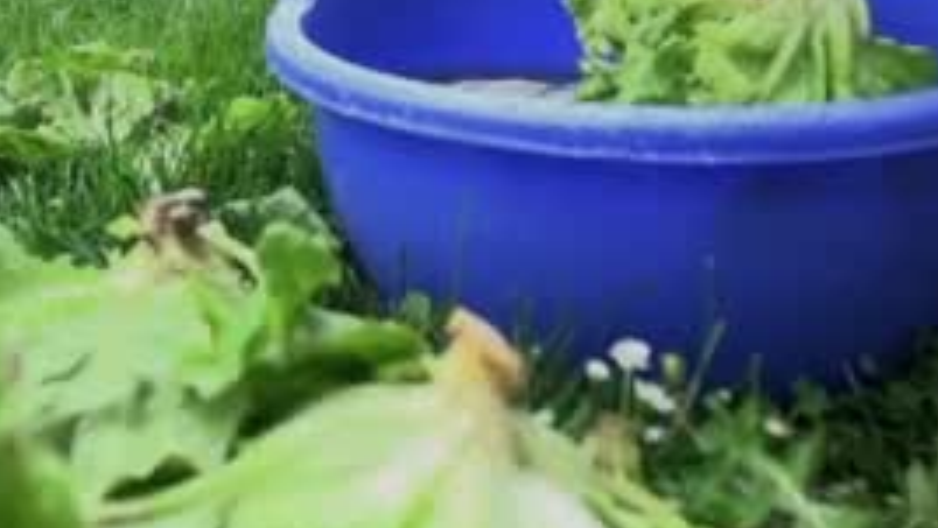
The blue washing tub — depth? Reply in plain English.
The blue washing tub sits about 1.27 meters away.
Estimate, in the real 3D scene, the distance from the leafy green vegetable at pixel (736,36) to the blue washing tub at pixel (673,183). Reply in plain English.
I get 0.17 meters.
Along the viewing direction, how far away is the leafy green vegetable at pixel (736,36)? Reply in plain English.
The camera is 1.41 meters from the leafy green vegetable at pixel (736,36).
